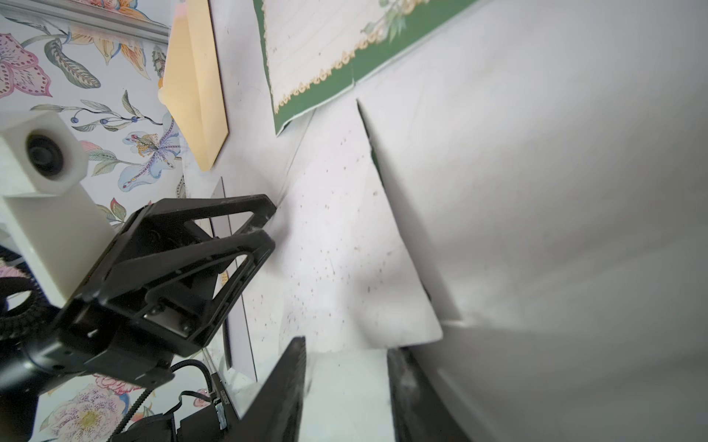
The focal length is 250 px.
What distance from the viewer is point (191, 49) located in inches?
14.24

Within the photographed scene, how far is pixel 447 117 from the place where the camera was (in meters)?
0.072

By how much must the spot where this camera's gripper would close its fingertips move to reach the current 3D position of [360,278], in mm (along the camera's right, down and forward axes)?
(6, -24, 13)

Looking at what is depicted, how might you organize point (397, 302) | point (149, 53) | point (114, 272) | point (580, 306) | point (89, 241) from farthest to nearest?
point (149, 53), point (89, 241), point (114, 272), point (397, 302), point (580, 306)

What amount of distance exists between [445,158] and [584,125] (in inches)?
1.20

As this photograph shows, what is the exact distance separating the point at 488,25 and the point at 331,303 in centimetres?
11.8

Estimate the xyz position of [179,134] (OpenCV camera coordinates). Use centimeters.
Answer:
(-45.9, -20.0, 68.1)

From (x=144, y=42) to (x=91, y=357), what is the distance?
0.828 meters

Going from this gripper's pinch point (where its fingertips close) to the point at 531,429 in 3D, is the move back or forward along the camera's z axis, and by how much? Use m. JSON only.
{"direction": "back", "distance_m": 0.031}

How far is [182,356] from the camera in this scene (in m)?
0.145

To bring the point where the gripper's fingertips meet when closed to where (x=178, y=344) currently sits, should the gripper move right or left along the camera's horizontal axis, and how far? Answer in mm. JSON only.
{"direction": "left", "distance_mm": 94}

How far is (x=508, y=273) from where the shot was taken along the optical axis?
65mm

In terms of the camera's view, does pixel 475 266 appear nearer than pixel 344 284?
Yes

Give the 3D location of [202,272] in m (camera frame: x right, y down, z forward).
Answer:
(-0.098, 0.039, 0.171)

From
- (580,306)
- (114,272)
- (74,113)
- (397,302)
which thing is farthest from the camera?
(74,113)

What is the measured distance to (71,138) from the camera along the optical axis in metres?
0.122

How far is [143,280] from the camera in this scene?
0.115 meters

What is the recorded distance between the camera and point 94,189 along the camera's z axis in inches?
22.64

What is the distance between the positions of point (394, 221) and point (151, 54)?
874 millimetres

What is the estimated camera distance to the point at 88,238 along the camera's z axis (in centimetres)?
13.8

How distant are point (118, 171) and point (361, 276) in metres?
0.760

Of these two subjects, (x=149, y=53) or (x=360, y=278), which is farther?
(x=149, y=53)

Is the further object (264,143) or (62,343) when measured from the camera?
(264,143)

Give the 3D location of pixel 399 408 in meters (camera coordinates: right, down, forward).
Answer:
(0.018, 0.062, 0.083)

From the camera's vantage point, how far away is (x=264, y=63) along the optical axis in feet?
0.541

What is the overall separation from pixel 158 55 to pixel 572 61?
0.905m

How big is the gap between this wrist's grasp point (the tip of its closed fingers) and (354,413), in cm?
5.4
